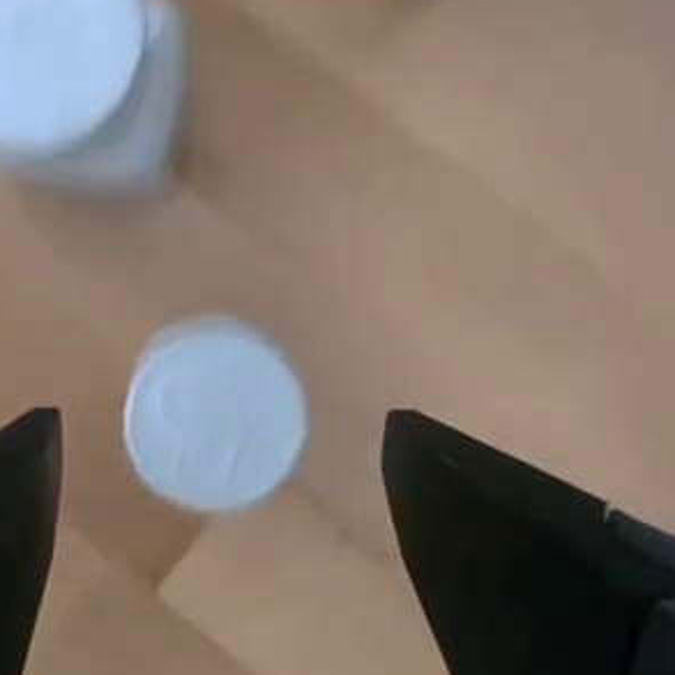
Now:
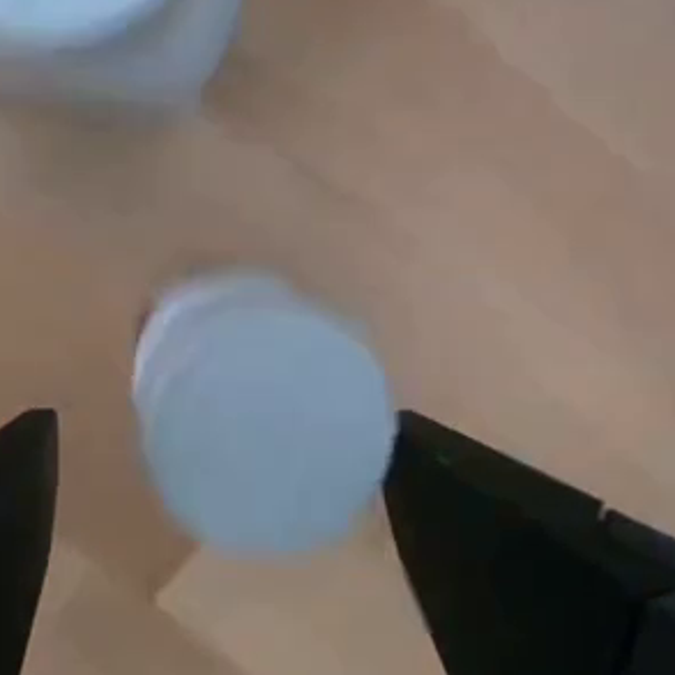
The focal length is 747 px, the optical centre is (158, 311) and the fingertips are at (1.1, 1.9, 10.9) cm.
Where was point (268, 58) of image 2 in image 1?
[233, 150]
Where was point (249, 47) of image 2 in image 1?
[216, 142]
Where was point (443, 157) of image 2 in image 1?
[380, 223]
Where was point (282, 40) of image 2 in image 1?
[243, 135]
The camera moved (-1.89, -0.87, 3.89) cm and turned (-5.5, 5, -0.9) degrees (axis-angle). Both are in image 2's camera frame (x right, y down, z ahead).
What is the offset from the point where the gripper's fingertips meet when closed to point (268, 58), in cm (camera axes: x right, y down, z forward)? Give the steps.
Match in image 1: (233, 150)
Lens distortion: small
Without the rotation = (233, 150) rotated by (5.5, -5, 0.9) degrees = (172, 75)
Disparity in x = 172 − 268 = -96 px
Pixels from centre = 172 − 158 = 14 px
Depth = (focal length × move right − pixels from centre × move ahead) / disparity = (747 × (-1.89) − 14 × 3.89) / (-96) = (-1411.83 − 54.46) / (-96) = -1466.29 / (-96) = 15.3 cm
Right of the camera = (x − centre x) × depth / focal length = (268 − 158) × 15.3 / 747 = 2.3 cm
Down from the camera = (y − centre y) × depth / focal length = (58 − 311) × 15.3 / 747 = -5.2 cm
From the fingertips = (right, down, depth) − fingertips = (2.3, -5.2, 15.3) − (1.1, 1.9, 10.9) = (1.2, -7.1, 4.4) cm
Would the fingertips close on that exact spot? no
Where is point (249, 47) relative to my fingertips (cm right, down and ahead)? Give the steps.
Match in image 1: (216, 142)
Lens distortion: small
Without the rotation = (216, 142) rotated by (5.5, -5, 0.9) degrees = (155, 66)
Disparity in x = 155 − 249 = -94 px
Pixels from centre = 155 − 158 = -3 px
Depth = (focal length × move right − pixels from centre × move ahead) / disparity = (747 × (-1.89) − (-3) × 3.89) / (-94) = (-1411.83 − (-11.67)) / (-94) = -1400.16 / (-94) = 14.9 cm
Right of the camera = (x − centre x) × depth / focal length = (249 − 158) × 14.9 / 747 = 1.8 cm
Down from the camera = (y − centre y) × depth / focal length = (47 − 311) × 14.9 / 747 = -5.3 cm
From the fingertips = (right, down, depth) − fingertips = (1.8, -5.3, 14.9) − (1.1, 1.9, 10.9) = (0.7, -7.2, 4.0) cm
Would the fingertips close on that exact spot? no
